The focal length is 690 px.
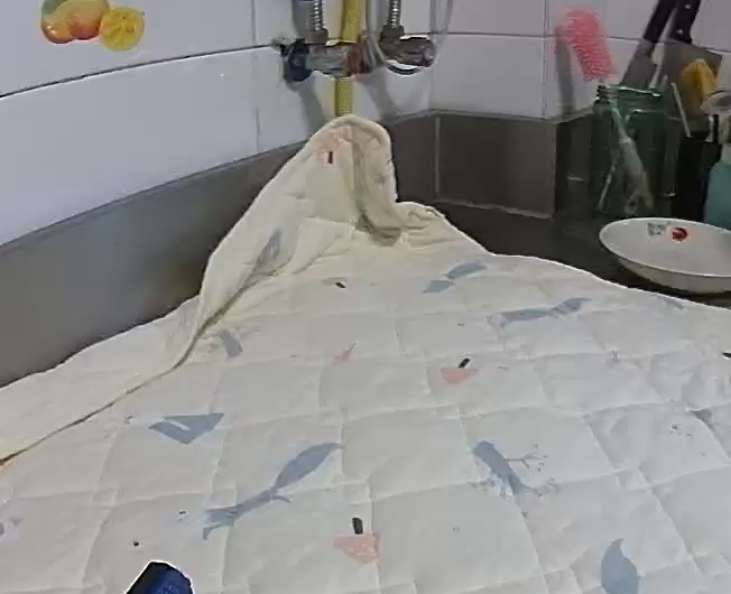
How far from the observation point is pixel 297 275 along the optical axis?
0.665 metres

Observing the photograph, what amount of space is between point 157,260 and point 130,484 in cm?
23.8

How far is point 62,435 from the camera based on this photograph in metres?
0.430

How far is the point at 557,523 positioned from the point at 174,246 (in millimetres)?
401

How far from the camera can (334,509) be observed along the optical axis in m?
0.354

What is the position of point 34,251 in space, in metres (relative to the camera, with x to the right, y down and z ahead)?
(-0.247, -0.039, 0.473)

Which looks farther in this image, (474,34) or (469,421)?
(474,34)

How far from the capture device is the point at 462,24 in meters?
0.841

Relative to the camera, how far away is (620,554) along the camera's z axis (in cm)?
30.3

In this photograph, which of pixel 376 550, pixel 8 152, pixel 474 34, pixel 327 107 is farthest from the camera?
pixel 474 34

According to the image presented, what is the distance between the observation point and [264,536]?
13.24 inches

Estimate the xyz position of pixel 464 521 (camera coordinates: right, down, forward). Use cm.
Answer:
(4.9, 11.4, 33.7)

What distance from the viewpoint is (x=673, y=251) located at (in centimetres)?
69.1

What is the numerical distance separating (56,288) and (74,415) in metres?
0.105

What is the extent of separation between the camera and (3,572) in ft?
1.023

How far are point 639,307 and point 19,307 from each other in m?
0.497

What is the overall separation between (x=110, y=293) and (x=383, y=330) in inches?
8.83

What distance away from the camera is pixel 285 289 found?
2.091ft

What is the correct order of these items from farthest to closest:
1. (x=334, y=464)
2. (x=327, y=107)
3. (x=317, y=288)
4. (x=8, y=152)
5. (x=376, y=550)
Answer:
(x=327, y=107) > (x=317, y=288) > (x=8, y=152) > (x=334, y=464) > (x=376, y=550)

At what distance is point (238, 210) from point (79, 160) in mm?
173

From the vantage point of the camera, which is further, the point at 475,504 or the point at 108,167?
the point at 108,167

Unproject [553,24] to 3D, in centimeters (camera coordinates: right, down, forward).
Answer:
(22.2, -34.7, 79.7)

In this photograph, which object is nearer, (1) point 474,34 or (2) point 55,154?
(2) point 55,154
